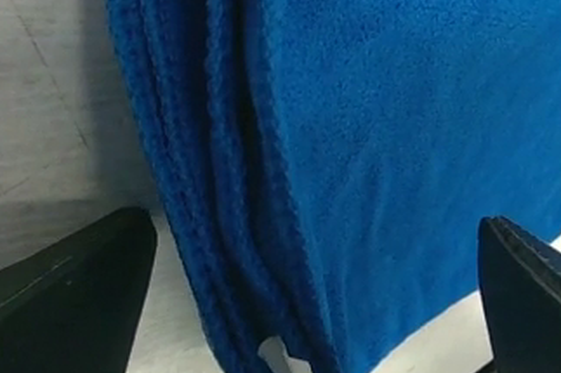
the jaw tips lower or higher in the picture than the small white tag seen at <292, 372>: higher
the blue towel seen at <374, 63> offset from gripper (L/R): right 0.6in
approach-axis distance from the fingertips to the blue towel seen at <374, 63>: 1.5in
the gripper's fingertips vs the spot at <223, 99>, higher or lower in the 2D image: lower
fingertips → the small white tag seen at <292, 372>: 1.4in
